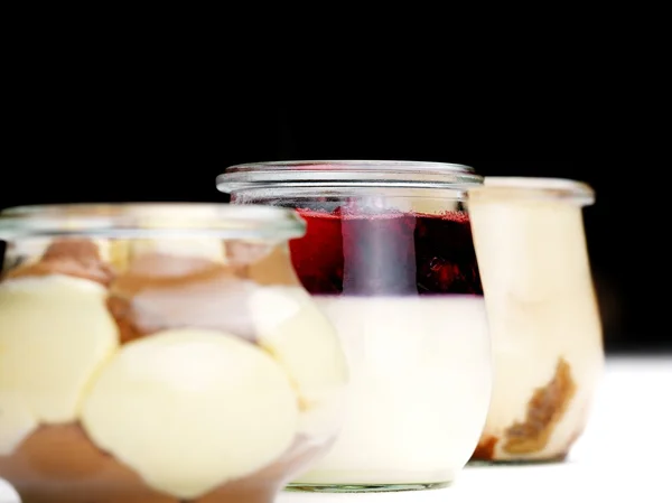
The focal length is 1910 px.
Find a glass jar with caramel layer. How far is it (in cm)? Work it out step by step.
Pixel: (537, 314)
Edge pixels: (532, 179), (541, 459)
Span in pixels = √((541 − 532)² + (459 − 179)²) = 280 px
True span ≈ 7.9 cm
Distance from the camera = focal length × true span ÷ span in pixels = 1910 × 7.9 ÷ 280 = 53.9 cm
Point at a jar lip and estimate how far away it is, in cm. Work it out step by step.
Pixel: (348, 175)
Edge pixels: (218, 177), (478, 175)
Span in pixels = √((478 − 218)² + (177 − 175)²) = 260 px
True span ≈ 6.6 cm
Distance from the camera = focal length × true span ÷ span in pixels = 1910 × 6.6 ÷ 260 = 48.5 cm
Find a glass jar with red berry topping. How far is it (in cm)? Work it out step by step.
Pixel: (390, 310)
Edge pixels: (354, 160), (430, 485)
Span in pixels = √((430 − 354)² + (485 − 160)²) = 334 px
True span ≈ 8.4 cm
Distance from the camera = focal length × true span ÷ span in pixels = 1910 × 8.4 ÷ 334 = 48.0 cm
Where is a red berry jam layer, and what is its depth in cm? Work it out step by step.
Pixel: (386, 254)
Edge pixels: (292, 252), (474, 257)
Span in pixels = √((474 − 292)² + (257 − 252)²) = 182 px
True span ≈ 4.5 cm
Distance from the camera = focal length × true span ÷ span in pixels = 1910 × 4.5 ÷ 182 = 47.2 cm
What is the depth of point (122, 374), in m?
0.40
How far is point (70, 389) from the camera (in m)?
0.40
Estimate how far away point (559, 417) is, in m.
0.54
